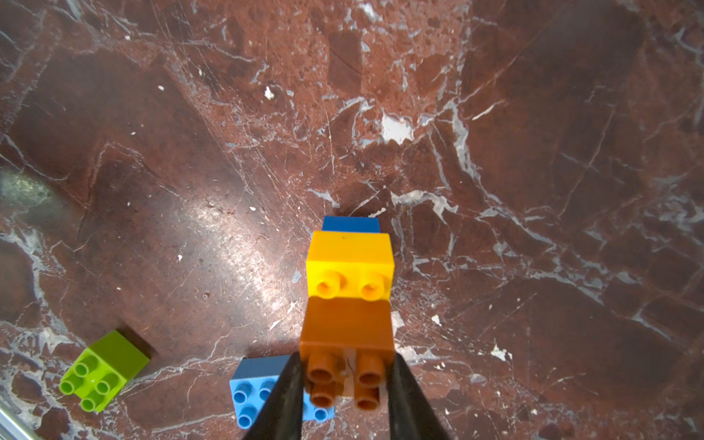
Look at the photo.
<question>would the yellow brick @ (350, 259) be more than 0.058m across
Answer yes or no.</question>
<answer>No.</answer>
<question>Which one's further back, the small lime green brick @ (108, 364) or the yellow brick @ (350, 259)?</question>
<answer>The small lime green brick.</answer>
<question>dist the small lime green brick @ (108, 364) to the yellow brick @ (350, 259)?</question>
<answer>0.179m.</answer>
